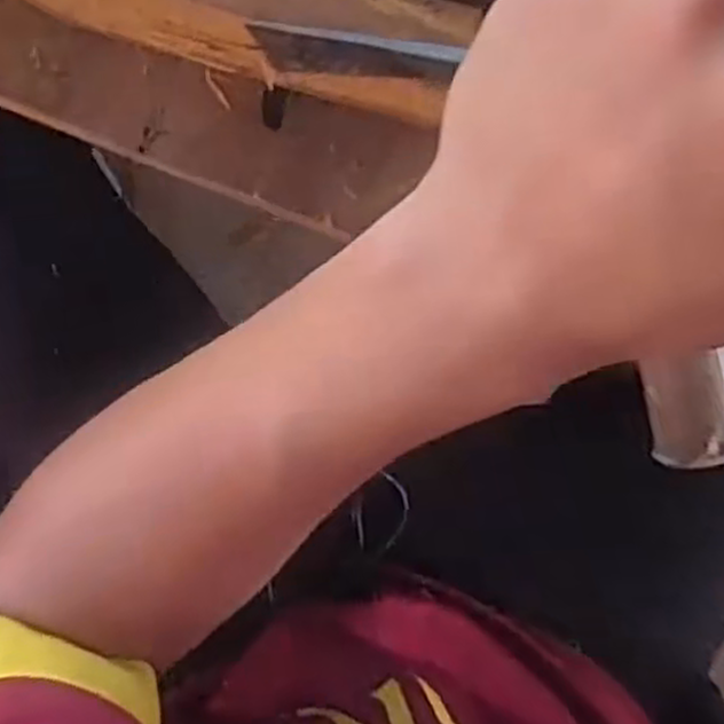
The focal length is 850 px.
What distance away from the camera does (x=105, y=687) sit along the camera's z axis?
0.854 feet

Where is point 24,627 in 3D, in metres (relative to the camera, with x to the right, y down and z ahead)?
(-0.104, 0.080, 0.262)

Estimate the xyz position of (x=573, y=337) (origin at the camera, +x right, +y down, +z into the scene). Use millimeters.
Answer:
(42, -7, 196)

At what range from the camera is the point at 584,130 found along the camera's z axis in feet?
0.550

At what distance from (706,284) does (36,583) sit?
0.205m

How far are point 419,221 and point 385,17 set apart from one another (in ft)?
0.376

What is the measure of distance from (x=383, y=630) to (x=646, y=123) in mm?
307

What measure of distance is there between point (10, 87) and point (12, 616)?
0.174m

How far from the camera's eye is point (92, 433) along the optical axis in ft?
0.905

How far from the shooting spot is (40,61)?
272 mm

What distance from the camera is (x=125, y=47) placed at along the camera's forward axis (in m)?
0.277

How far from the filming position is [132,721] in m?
0.258

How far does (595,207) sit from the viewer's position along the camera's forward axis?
0.561 feet

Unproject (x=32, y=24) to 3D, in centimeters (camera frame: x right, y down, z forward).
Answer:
(-11.4, -11.8, 26.8)

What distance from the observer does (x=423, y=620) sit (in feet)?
1.388

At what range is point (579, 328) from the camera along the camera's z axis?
19.2 centimetres
